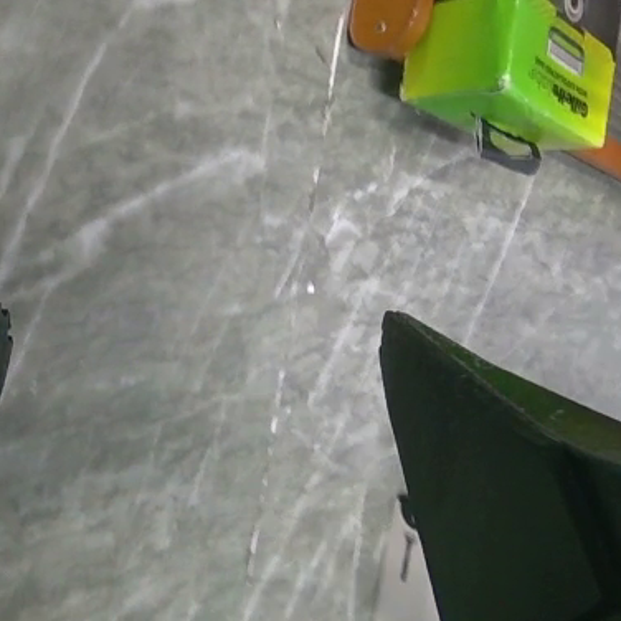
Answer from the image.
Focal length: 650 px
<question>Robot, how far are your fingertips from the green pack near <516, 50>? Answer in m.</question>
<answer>That's about 0.204m.</answer>
